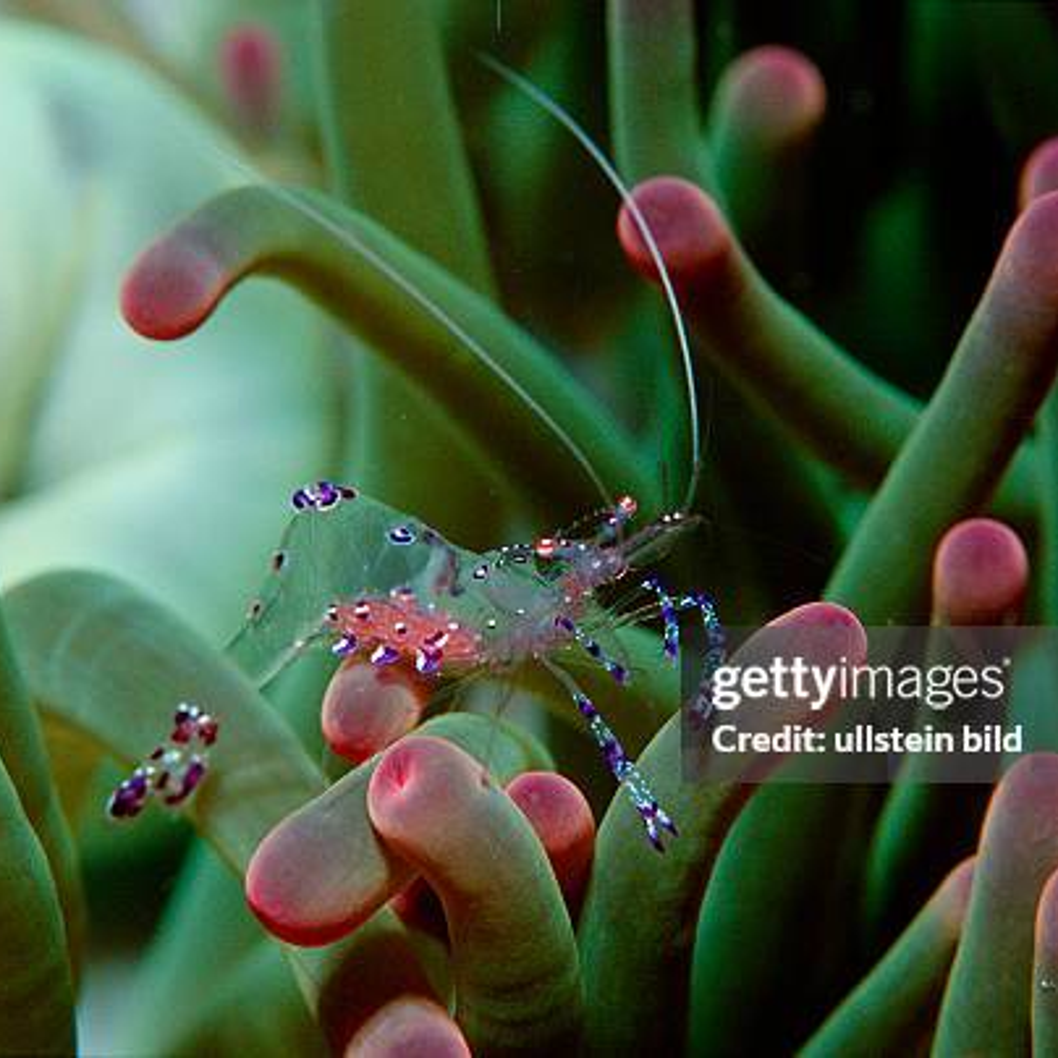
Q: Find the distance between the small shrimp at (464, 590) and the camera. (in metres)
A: 0.084 metres
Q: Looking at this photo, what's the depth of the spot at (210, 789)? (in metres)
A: 0.080 metres
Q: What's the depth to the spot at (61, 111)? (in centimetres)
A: 11.3 centimetres
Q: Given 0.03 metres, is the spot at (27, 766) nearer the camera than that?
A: nope
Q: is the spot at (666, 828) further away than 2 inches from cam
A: yep
